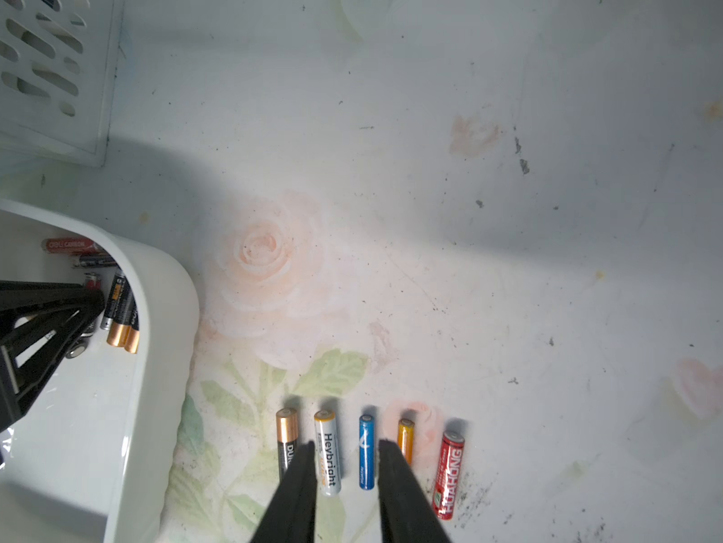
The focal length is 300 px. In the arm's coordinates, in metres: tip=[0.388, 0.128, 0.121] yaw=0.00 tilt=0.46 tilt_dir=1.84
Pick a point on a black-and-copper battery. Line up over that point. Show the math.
Black-and-copper battery: pixel (285, 417)
Going straight down, the gripper lands at: (359, 355)
Error right in the picture ~ -0.047 m
Error up in the picture ~ -0.037 m
Picture right, in the arm's axes = (cos(yaw), sin(yaw)) = (cos(0.00), sin(0.00)) = (1.000, 0.000)
Picture up, in the arm's axes = (-sin(yaw), cos(yaw)) = (0.000, 1.000)
Move = error right * picture right + error up * picture up = -0.047 * (1.000, 0.000) + (-0.037) * (0.000, 1.000) = (-0.047, -0.037) m
Target = tip + move = (0.388, 0.128) + (-0.047, -0.037) = (0.341, 0.091) m
Length of the move = sqrt((-0.047)**2 + (-0.037)**2) = 0.060 m
Lined up before moving (within 0.02 m)? 0.060 >= 0.02, so no
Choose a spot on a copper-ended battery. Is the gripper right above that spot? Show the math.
Copper-ended battery: pixel (406, 425)
Going straight down, the gripper lands at: (359, 355)
Error right in the picture ~ 0.030 m
Error up in the picture ~ -0.039 m
Picture right, in the arm's axes = (cos(yaw), sin(yaw)) = (cos(0.00), sin(0.00)) = (1.000, 0.000)
Picture up, in the arm's axes = (-sin(yaw), cos(yaw)) = (0.000, 1.000)
Move = error right * picture right + error up * picture up = 0.030 * (1.000, 0.000) + (-0.039) * (0.000, 1.000) = (0.030, -0.039) m
Target = tip + move = (0.388, 0.128) + (0.030, -0.039) = (0.418, 0.089) m
Length of the move = sqrt(0.030**2 + (-0.039)**2) = 0.049 m
Lined up (within 0.02 m)? 0.049 >= 0.02, so no
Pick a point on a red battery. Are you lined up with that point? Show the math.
Red battery: pixel (454, 442)
Going straight down, the gripper lands at: (359, 355)
Error right in the picture ~ 0.059 m
Error up in the picture ~ -0.045 m
Picture right, in the arm's axes = (cos(yaw), sin(yaw)) = (cos(0.00), sin(0.00)) = (1.000, 0.000)
Picture up, in the arm's axes = (-sin(yaw), cos(yaw)) = (0.000, 1.000)
Move = error right * picture right + error up * picture up = 0.059 * (1.000, 0.000) + (-0.045) * (0.000, 1.000) = (0.059, -0.045) m
Target = tip + move = (0.388, 0.128) + (0.059, -0.045) = (0.447, 0.083) m
Length of the move = sqrt(0.059**2 + (-0.045)**2) = 0.074 m
Lined up (within 0.02 m)? 0.074 >= 0.02, so no
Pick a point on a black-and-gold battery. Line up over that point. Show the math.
Black-and-gold battery: pixel (119, 329)
Going straight down, the gripper lands at: (359, 355)
Error right in the picture ~ -0.162 m
Error up in the picture ~ 0.015 m
Picture right, in the arm's axes = (cos(yaw), sin(yaw)) = (cos(0.00), sin(0.00)) = (1.000, 0.000)
Picture up, in the arm's axes = (-sin(yaw), cos(yaw)) = (0.000, 1.000)
Move = error right * picture right + error up * picture up = -0.162 * (1.000, 0.000) + 0.015 * (0.000, 1.000) = (-0.162, 0.015) m
Target = tip + move = (0.388, 0.128) + (-0.162, 0.015) = (0.226, 0.143) m
Length of the move = sqrt((-0.162)**2 + 0.015**2) = 0.163 m
Lined up before moving (within 0.02 m)? 0.163 >= 0.02, so no
